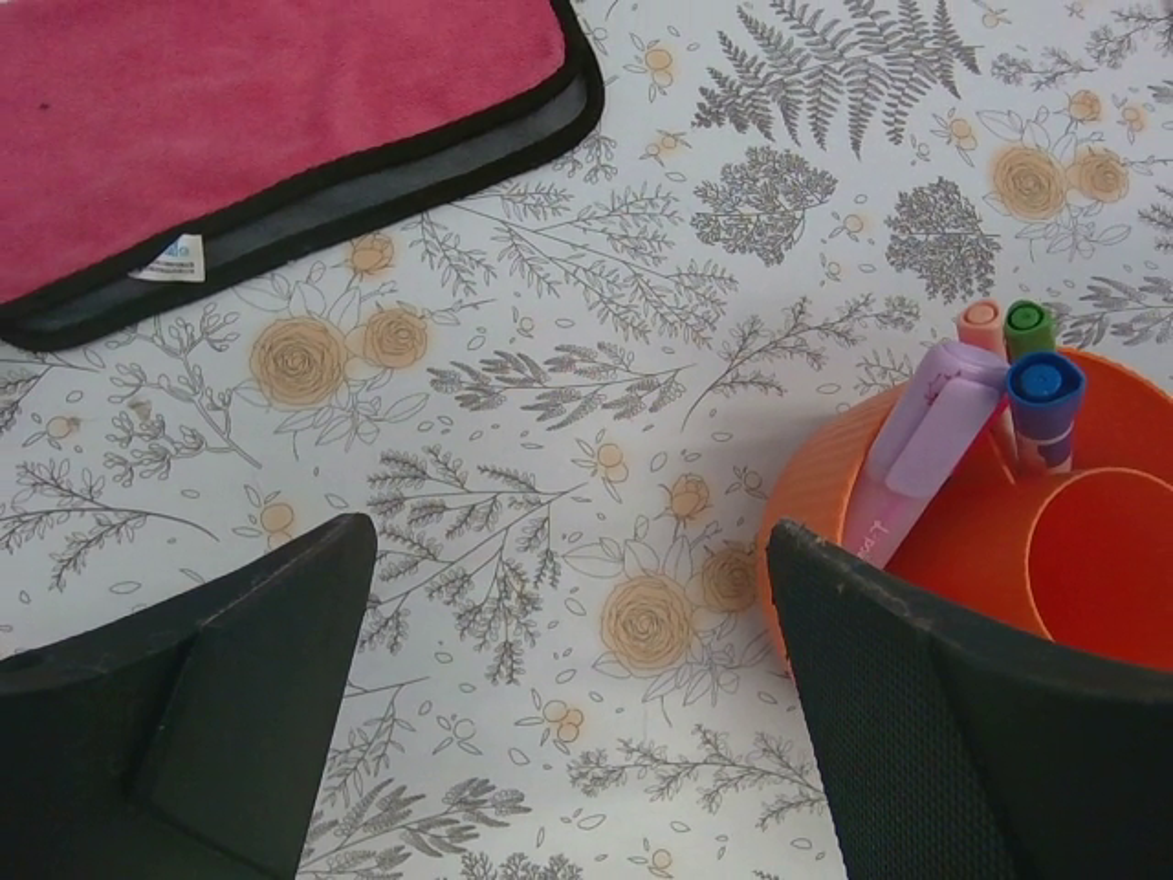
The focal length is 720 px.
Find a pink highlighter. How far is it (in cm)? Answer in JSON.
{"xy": [955, 393], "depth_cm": 19.0}
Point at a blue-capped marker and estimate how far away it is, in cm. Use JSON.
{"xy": [1045, 380], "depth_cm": 17.8}
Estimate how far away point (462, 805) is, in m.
0.280
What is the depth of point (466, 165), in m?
0.318
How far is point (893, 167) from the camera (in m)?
0.347
